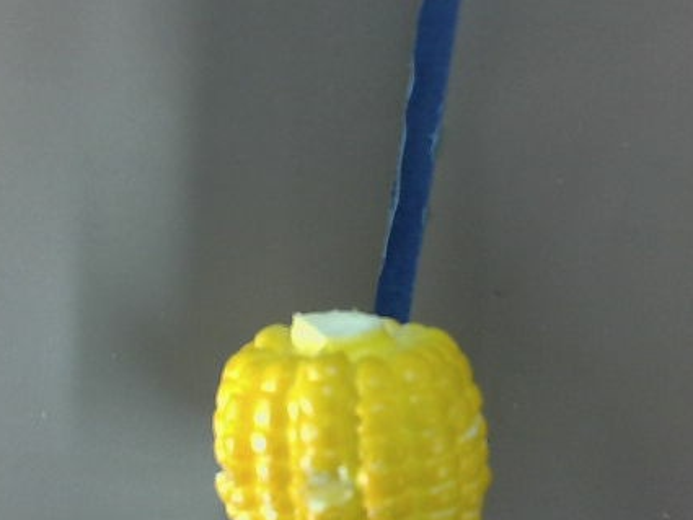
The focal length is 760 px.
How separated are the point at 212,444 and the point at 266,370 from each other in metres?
0.083

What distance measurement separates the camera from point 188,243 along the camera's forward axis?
0.644 ft

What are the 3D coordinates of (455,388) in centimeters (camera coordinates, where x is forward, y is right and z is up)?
(13.0, 1.9, -2.2)

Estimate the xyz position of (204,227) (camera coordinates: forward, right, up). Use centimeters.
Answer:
(19.6, -3.7, 0.9)

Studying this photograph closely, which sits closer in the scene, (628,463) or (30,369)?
(30,369)

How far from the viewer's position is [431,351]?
0.133m

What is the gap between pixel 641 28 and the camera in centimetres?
20.6

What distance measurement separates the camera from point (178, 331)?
19.8 centimetres

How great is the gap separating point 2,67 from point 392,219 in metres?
0.106

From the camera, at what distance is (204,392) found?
0.658 feet

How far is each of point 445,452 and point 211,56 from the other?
0.389ft

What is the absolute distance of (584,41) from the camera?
0.204m

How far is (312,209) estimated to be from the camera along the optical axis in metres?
0.200

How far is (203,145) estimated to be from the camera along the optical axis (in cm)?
19.4

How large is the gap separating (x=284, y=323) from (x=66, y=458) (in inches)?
2.75

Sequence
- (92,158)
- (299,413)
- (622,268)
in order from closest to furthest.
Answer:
(299,413) < (92,158) < (622,268)

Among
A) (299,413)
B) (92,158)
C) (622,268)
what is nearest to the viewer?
(299,413)

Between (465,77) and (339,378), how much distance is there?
106mm

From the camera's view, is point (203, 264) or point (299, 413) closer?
point (299, 413)

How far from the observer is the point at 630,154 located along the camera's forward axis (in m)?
0.209

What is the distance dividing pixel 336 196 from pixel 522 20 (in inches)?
2.56

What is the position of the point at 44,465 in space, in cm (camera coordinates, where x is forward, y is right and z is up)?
(19.7, -8.2, -5.6)
